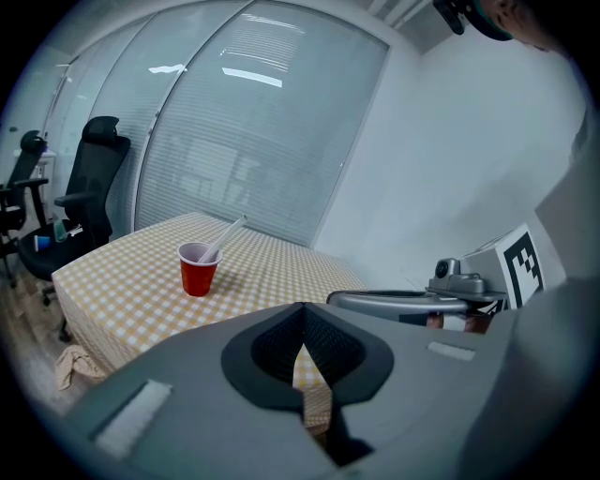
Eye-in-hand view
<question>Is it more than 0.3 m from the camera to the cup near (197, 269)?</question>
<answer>No.</answer>
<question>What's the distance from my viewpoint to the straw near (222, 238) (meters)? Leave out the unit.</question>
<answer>0.230</answer>
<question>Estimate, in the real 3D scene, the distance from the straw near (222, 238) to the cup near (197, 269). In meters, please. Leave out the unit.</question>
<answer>0.069</answer>
